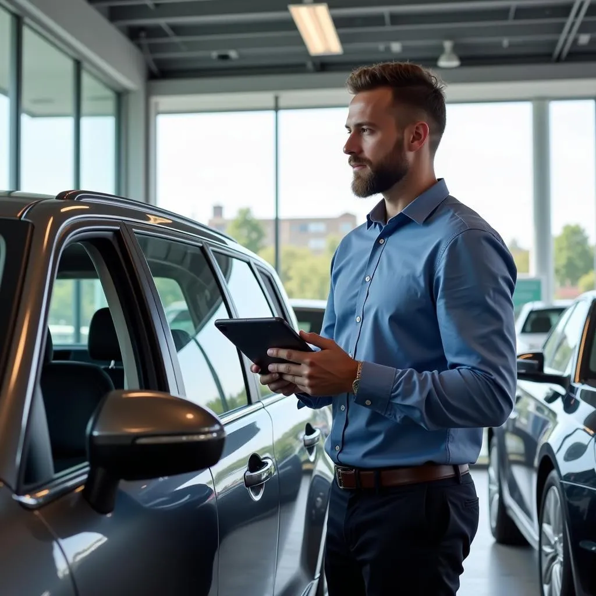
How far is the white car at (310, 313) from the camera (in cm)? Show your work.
Endpoints: (289, 301), (327, 301)
Real size ~ 27.2 cm
Size in the image = 327 - 289 = 38 px
Focal length ~ 890 px
Distance = focal length * real size / size in the image = 890 * 27.2 / 38 = 637.1 cm
